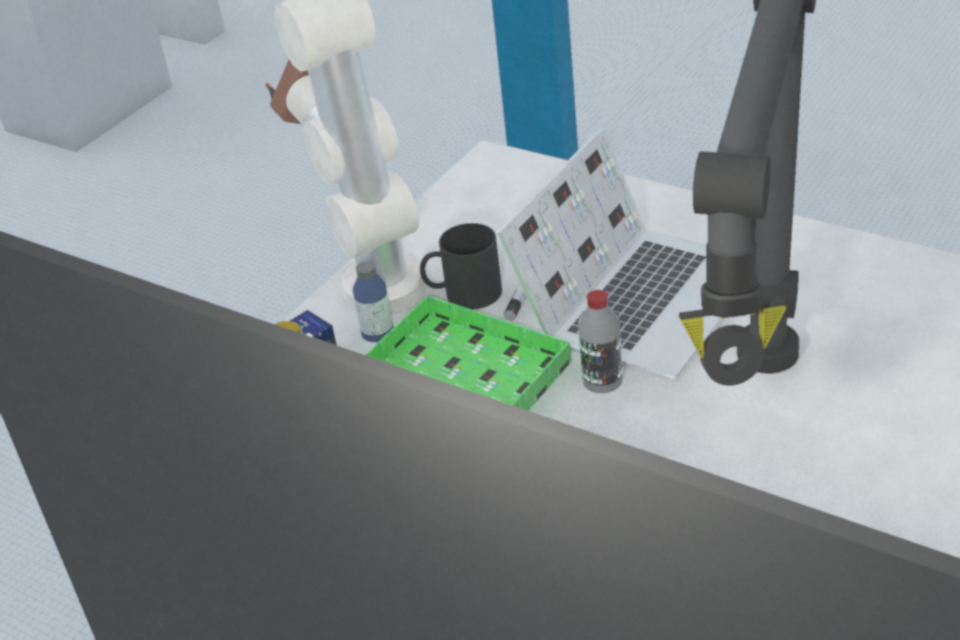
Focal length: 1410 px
Going straight from the bottle seen at (600, 345) to the laptop seen at (610, 255) covers 31 cm.
The distance between the lens and point (345, 114) is 210 cm.
The estimated depth of point (365, 310) from the camera is 218 cm.
The estimated depth of point (93, 258) from the camera is 386 cm.
The scene depth at the laptop seen at (610, 255) is 228 cm.
The scene depth at the bottle seen at (600, 345) is 201 cm.
The range from the camera to the mug seen at (467, 266) is 220 cm.
Between point (784, 158) and the mug seen at (467, 266), the distance is 54 cm.
